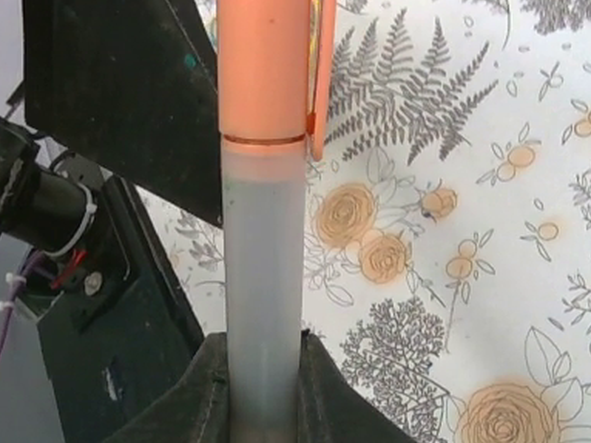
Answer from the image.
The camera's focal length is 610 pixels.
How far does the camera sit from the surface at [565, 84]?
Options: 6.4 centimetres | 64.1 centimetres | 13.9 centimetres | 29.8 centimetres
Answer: 29.8 centimetres
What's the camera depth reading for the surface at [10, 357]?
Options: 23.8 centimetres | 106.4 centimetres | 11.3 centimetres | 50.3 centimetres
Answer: 50.3 centimetres
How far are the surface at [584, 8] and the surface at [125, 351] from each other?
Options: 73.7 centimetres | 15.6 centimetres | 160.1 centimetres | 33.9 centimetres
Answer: 33.9 centimetres
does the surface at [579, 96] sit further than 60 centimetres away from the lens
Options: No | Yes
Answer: No
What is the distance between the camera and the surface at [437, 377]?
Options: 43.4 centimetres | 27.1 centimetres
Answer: 27.1 centimetres
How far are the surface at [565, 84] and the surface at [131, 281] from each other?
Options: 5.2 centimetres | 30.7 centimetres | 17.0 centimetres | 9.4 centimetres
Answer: 30.7 centimetres
